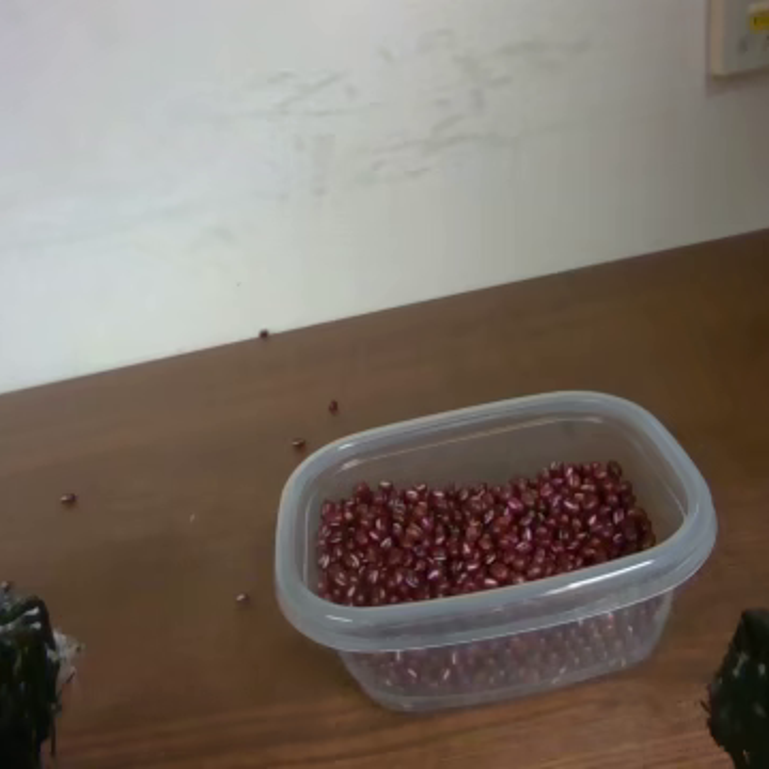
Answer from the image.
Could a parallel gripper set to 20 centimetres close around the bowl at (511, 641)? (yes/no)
yes
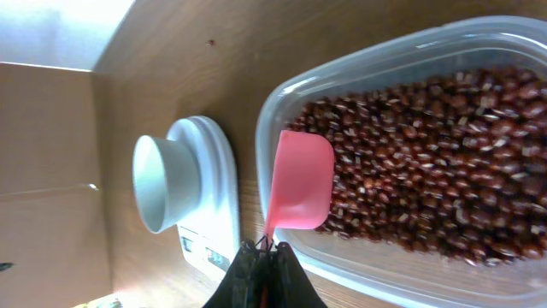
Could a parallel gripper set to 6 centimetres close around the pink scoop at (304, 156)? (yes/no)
yes
